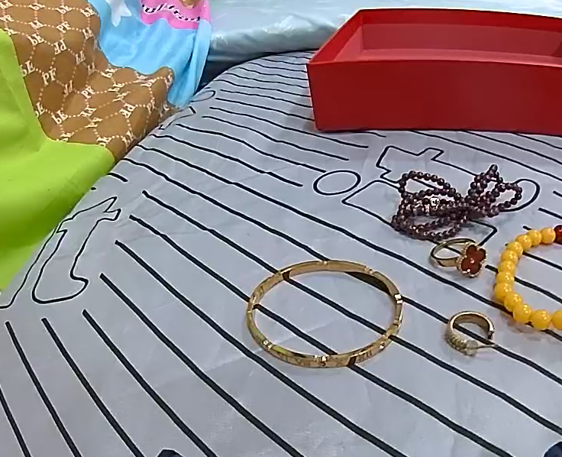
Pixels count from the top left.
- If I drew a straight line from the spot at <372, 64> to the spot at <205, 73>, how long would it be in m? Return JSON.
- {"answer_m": 0.328}
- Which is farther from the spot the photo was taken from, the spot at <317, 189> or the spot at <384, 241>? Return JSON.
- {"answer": "spot at <317, 189>"}
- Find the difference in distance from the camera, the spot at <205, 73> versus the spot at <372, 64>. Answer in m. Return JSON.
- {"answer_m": 0.278}
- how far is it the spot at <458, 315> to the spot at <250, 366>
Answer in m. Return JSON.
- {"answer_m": 0.079}
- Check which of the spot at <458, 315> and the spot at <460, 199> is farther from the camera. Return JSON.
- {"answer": "spot at <460, 199>"}
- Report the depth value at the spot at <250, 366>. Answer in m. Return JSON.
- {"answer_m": 0.165}
